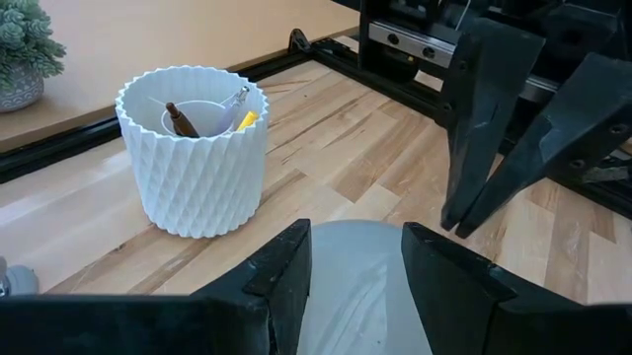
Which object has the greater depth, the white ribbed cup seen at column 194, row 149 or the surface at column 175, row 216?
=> The surface at column 175, row 216.
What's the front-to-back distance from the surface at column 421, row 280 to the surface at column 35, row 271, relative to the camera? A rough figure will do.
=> 17 cm.
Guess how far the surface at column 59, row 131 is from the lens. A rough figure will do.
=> 39 cm.
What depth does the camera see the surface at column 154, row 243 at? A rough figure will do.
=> 30 cm.
